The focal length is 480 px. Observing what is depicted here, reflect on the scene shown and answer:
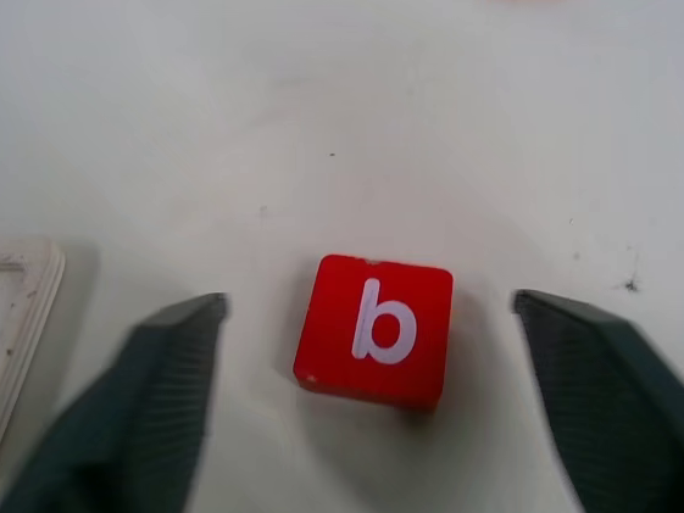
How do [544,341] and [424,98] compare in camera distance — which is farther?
[424,98]

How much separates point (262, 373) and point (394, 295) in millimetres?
35

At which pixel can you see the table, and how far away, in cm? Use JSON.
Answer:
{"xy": [270, 111], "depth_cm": 15.0}

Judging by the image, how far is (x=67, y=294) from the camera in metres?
0.118

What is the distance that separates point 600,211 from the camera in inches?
4.99

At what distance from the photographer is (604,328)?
73 millimetres

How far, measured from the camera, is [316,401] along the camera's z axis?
0.343 feet

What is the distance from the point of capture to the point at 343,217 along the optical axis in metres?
0.128

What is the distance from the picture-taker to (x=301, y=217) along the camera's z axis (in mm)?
128

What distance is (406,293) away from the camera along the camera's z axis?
4.07 inches

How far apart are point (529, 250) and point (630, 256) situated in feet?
0.085

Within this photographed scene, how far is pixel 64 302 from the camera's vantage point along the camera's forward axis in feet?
0.384

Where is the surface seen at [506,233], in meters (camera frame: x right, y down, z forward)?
(0.043, -0.006, 0.124)

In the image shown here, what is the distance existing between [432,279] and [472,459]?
0.038m

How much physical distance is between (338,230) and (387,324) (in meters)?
0.034

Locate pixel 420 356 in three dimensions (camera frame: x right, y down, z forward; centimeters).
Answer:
(1.6, 2.0, 9.7)

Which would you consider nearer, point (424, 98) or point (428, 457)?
point (428, 457)

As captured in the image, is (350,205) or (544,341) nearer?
(544,341)
